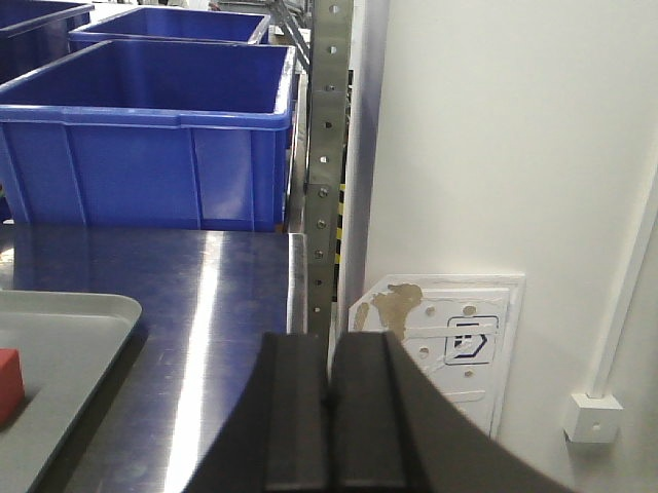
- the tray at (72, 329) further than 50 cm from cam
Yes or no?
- No.
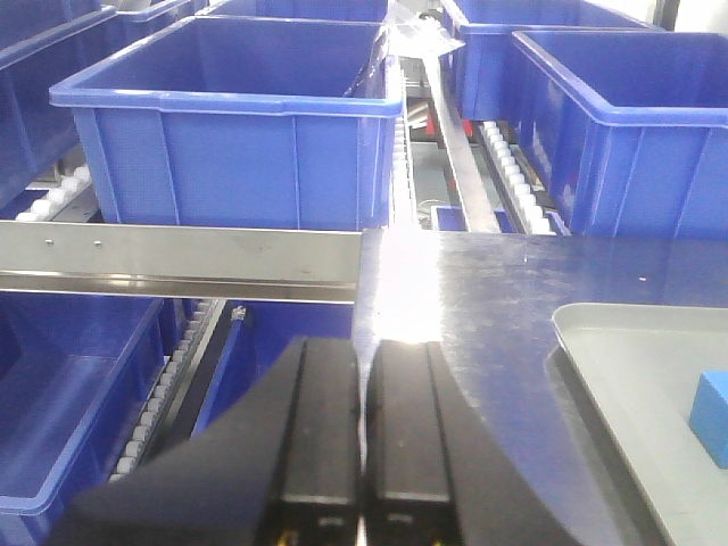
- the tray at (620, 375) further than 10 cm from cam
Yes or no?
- Yes.
